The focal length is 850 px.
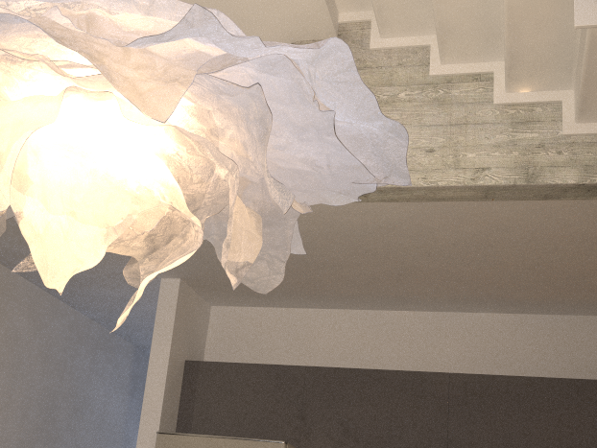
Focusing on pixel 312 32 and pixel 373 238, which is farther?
pixel 373 238

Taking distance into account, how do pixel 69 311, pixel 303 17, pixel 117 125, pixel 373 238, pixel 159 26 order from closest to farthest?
pixel 159 26 < pixel 117 125 < pixel 303 17 < pixel 373 238 < pixel 69 311

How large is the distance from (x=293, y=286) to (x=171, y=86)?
4379 mm

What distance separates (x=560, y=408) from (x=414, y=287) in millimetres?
1094

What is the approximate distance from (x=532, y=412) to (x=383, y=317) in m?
1.21

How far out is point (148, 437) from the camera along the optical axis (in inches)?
207

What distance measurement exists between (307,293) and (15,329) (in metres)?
2.07

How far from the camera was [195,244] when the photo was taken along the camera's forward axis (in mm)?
1589

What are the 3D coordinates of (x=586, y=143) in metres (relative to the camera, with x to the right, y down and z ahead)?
(1.26, -0.35, 3.81)

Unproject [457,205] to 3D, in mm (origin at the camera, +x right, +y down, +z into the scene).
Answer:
(752, -86, 4099)

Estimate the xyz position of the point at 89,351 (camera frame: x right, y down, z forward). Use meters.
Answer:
(-1.72, 1.05, 6.90)

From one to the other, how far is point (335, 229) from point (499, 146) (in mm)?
1020

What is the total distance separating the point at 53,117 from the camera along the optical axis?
132 cm

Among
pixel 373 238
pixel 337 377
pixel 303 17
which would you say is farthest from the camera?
pixel 337 377

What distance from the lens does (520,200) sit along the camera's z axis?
3.96m

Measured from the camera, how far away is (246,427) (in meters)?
5.42

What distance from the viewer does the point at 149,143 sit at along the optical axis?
1.61 meters

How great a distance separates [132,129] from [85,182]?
183 millimetres

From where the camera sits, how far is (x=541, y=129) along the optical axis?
3885 millimetres

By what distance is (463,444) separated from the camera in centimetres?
510

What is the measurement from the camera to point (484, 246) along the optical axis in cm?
457

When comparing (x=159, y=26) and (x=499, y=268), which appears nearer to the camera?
(x=159, y=26)
